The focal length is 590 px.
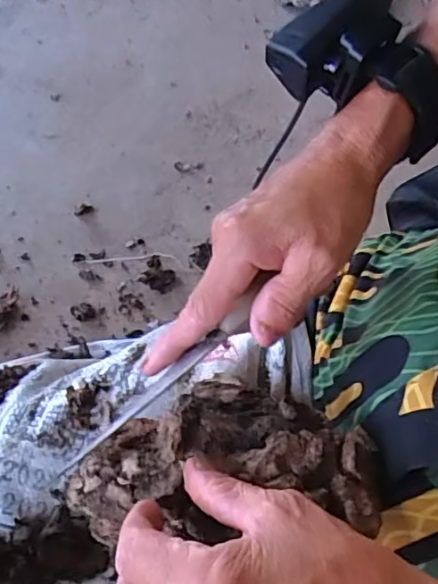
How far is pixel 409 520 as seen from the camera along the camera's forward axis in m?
0.28

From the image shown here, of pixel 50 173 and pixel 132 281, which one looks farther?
pixel 50 173

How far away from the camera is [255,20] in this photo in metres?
1.10

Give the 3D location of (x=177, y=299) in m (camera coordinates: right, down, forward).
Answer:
(-0.061, 0.014, 0.851)

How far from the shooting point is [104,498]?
0.913ft

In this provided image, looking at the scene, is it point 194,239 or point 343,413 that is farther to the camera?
point 194,239

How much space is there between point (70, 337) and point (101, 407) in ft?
1.64

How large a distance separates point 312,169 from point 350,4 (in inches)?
3.41

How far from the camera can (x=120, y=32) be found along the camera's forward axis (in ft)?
3.74

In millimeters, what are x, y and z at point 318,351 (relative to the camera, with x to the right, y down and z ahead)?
(61, 38, 364)

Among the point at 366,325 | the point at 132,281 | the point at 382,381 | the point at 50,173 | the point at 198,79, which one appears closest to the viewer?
the point at 382,381

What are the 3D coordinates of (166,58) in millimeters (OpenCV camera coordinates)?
(-98, -426, 1113)

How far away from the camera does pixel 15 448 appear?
342 millimetres

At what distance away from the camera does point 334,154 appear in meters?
0.29

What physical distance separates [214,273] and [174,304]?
1.852 feet

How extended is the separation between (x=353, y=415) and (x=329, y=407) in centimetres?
2.2

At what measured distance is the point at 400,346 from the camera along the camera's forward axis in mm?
294

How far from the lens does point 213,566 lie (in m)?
0.20

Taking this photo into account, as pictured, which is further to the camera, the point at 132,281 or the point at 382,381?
the point at 132,281

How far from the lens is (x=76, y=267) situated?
0.88m

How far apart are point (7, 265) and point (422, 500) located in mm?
757

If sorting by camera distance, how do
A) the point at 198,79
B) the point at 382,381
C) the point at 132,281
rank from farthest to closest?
the point at 198,79, the point at 132,281, the point at 382,381

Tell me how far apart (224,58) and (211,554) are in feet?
3.41
